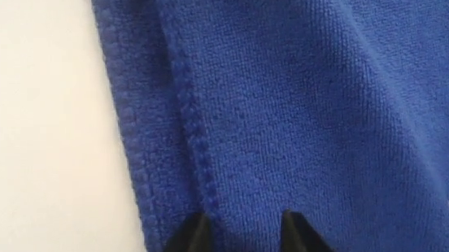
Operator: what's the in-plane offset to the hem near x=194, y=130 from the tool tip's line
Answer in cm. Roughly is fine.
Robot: left: 2cm / up: 3cm
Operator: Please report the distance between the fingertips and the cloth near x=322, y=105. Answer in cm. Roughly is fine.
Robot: 5cm
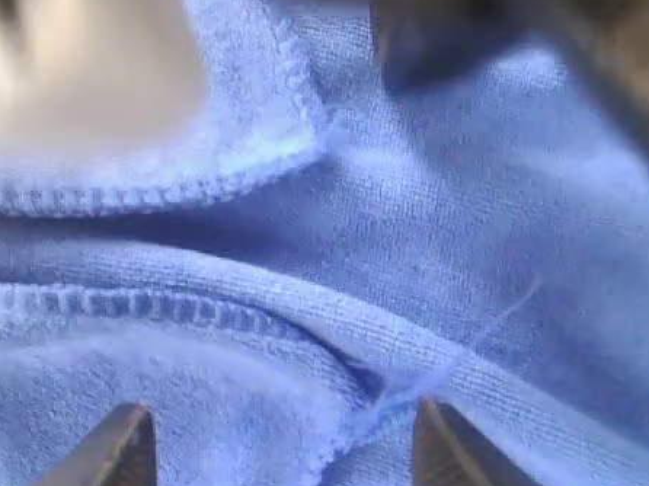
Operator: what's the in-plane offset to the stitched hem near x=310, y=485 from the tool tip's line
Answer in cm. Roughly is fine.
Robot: right: 1cm / down: 4cm
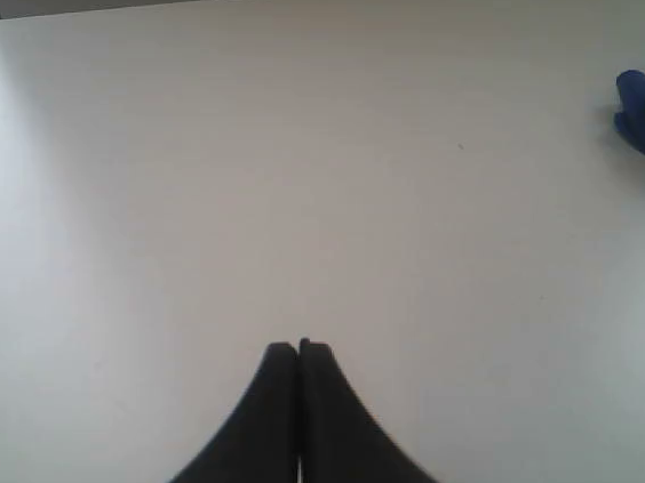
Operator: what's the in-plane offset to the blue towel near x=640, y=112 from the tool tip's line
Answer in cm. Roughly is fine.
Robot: right: 23cm / up: 1cm
